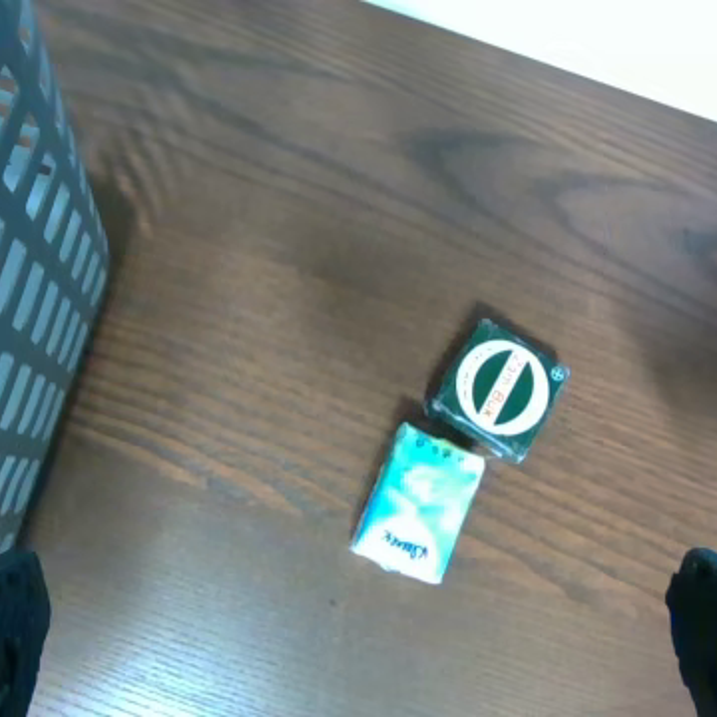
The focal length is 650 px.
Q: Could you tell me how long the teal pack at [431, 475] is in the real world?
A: 76 mm
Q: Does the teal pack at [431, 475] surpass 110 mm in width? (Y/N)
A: N
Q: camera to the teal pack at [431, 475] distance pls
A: 355 mm
